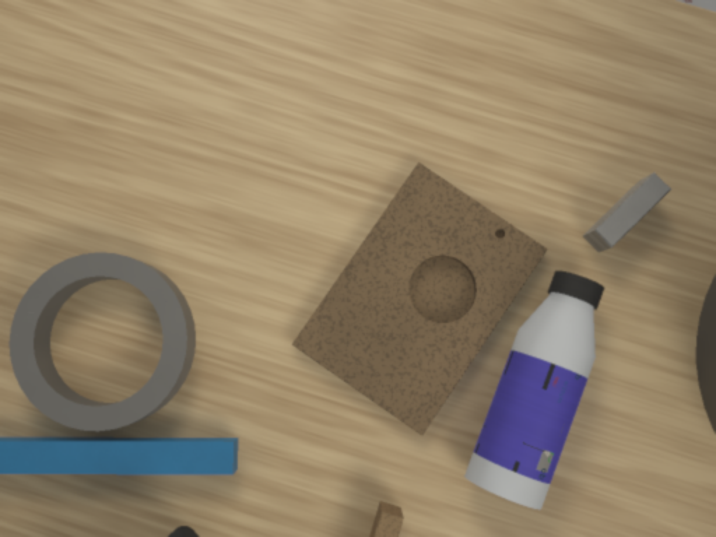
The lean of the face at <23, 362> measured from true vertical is 90 degrees.
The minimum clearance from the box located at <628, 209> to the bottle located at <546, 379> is 1.0 inches.
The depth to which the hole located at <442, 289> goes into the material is 0.3 inches.
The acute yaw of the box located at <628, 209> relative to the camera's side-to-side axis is 44 degrees.
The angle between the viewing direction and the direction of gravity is 5 degrees.
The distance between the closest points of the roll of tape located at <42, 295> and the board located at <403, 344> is 2.4 inches.
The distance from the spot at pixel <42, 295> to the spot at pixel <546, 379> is 11.6 inches.
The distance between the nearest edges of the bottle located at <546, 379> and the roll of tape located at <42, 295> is 6.9 inches.
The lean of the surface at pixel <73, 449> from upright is 90 degrees.
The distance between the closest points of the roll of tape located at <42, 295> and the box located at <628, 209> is 9.7 inches.
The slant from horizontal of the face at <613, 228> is 0 degrees.
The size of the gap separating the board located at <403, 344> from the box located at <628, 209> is 1.0 inches.
